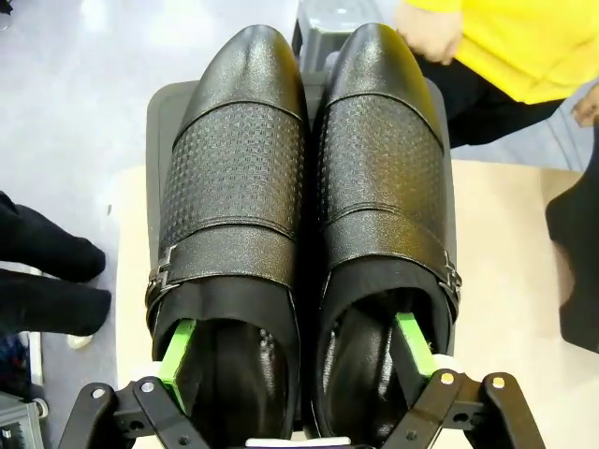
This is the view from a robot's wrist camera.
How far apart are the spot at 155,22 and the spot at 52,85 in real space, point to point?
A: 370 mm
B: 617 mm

B: 617 mm

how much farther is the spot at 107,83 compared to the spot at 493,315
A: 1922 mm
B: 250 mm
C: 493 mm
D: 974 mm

D: 974 mm

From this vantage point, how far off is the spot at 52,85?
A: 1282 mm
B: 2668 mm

A: 1282 mm

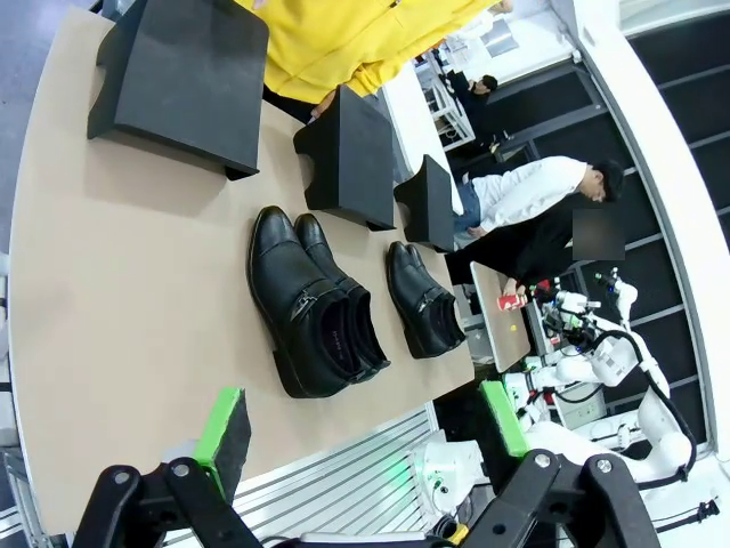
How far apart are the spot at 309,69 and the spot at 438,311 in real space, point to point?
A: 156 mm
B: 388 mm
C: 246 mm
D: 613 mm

D: 613 mm

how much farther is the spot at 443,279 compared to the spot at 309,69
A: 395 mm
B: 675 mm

A: 395 mm

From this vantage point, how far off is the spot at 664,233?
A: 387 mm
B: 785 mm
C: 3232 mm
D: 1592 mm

C: 3232 mm

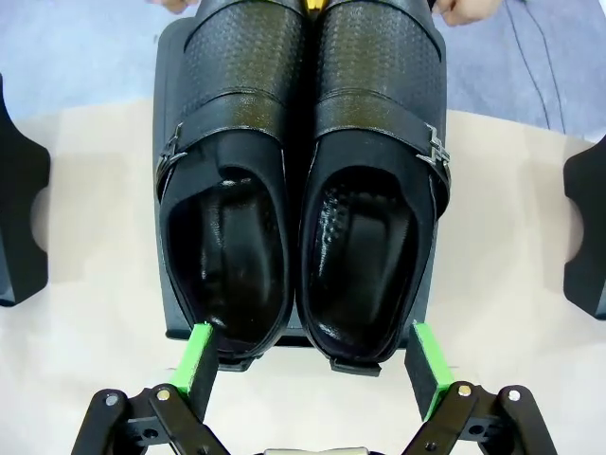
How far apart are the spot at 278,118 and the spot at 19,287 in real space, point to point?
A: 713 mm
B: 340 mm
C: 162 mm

B: 340 mm

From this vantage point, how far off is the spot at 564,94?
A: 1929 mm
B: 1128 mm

B: 1128 mm

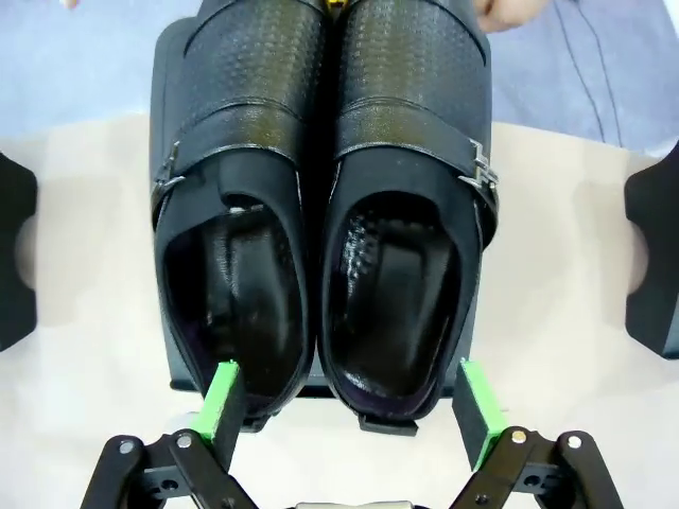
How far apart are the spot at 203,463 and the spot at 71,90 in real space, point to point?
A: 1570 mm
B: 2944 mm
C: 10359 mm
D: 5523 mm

A: 1570 mm

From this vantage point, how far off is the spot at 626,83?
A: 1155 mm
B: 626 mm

A: 1155 mm

